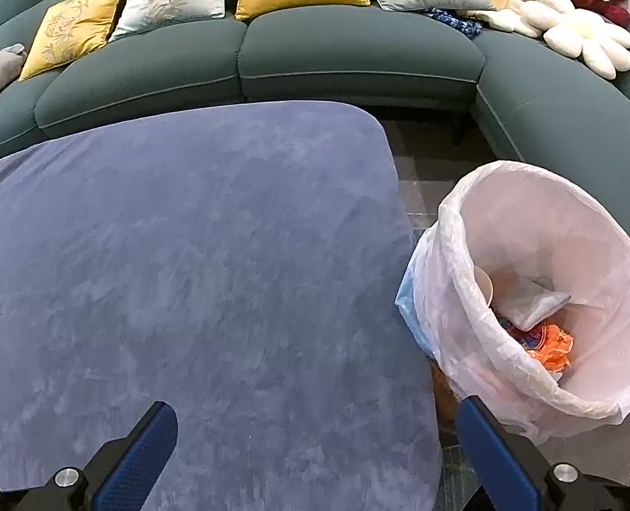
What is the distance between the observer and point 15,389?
0.863 ft

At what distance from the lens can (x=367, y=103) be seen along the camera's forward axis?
1008 mm

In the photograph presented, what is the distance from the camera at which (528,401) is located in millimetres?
208

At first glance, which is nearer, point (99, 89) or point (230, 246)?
point (230, 246)

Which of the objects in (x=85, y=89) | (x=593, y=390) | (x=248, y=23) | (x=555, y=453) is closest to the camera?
(x=593, y=390)

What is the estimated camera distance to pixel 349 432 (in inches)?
10.11

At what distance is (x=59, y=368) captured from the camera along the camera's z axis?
0.282 metres

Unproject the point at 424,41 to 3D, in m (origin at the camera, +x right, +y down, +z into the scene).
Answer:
(0.314, -0.638, 0.862)

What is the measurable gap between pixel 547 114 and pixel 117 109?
1161 mm

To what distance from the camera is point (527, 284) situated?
15.79 inches

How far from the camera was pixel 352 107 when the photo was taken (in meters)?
0.525

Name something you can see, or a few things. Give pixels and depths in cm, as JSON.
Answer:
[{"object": "bin", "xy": [599, 246], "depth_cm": 30.4}, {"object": "teal sofa", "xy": [359, 53], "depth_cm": 86.2}, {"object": "blue tablecloth", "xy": [169, 271], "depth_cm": 34.9}]

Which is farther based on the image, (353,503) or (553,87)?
(553,87)

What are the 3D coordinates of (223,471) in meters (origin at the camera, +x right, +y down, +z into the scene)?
(-0.074, 0.170, 0.237)

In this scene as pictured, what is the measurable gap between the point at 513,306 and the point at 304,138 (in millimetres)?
350

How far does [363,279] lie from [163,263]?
210mm

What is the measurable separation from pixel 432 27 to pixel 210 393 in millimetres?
1139

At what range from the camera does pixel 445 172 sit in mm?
1104
